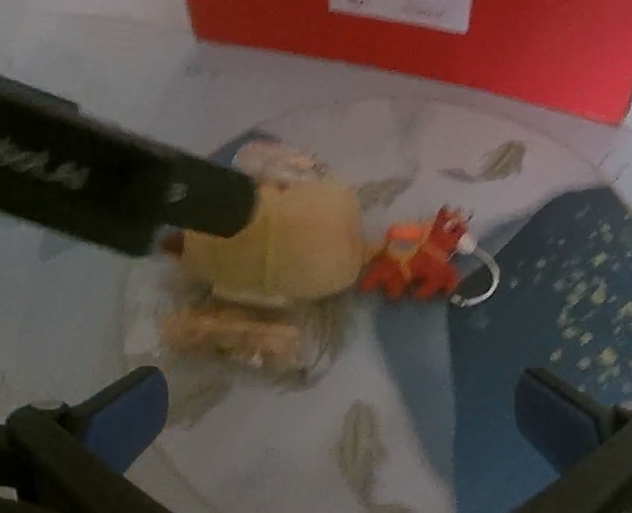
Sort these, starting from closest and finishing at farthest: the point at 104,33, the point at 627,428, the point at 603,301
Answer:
1. the point at 627,428
2. the point at 603,301
3. the point at 104,33

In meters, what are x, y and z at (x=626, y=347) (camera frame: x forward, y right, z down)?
(0.215, 0.128, 0.039)

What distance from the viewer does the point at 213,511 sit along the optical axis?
0.618 ft

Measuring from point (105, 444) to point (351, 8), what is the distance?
27.9 cm

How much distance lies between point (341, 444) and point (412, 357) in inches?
1.76

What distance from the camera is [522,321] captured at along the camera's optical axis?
0.746 feet

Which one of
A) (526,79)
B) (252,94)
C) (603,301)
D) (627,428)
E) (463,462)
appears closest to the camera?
(627,428)

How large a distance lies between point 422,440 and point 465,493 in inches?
0.99

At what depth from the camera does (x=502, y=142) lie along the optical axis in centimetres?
29.2

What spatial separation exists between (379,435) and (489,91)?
21.1cm

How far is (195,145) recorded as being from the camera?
30.3cm

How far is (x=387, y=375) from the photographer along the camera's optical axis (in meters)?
0.217

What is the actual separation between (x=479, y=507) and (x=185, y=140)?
23.3 centimetres

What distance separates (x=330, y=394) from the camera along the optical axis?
21.4 centimetres

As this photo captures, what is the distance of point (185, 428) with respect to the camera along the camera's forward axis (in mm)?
208

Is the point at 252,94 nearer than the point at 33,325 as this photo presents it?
No

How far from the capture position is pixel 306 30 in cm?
33.0

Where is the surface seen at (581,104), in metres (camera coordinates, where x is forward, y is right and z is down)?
(0.296, 0.150, -0.086)

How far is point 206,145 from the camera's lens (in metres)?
0.304

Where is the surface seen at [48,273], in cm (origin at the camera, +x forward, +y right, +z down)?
(25.6, -12.7, 0.9)

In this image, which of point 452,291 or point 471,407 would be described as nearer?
point 471,407

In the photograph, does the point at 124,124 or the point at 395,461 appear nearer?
the point at 395,461

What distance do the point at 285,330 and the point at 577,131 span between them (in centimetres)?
20.2
